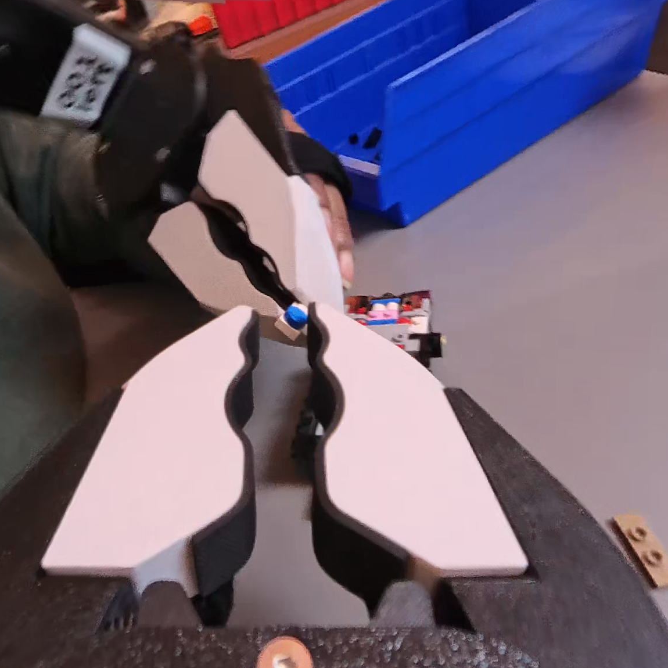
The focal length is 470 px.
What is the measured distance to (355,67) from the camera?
482 millimetres

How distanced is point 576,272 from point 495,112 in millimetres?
142

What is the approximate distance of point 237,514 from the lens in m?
0.069

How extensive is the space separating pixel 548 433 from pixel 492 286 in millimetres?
105

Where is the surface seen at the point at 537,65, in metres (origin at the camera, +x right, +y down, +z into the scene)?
(0.138, -0.187, 0.346)

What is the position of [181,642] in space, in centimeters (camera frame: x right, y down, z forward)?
(-1.7, 3.4, 5.0)

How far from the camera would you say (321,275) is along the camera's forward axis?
0.530 feet

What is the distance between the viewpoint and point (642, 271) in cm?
26.6

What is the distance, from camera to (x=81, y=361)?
33.4 centimetres

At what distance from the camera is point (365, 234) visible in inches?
14.44

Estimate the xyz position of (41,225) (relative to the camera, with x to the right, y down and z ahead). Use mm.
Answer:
(-248, -92, 372)

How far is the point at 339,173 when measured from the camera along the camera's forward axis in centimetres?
24.2

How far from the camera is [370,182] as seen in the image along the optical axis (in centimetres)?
33.1

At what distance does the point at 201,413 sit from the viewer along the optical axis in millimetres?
86

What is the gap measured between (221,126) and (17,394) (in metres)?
0.201
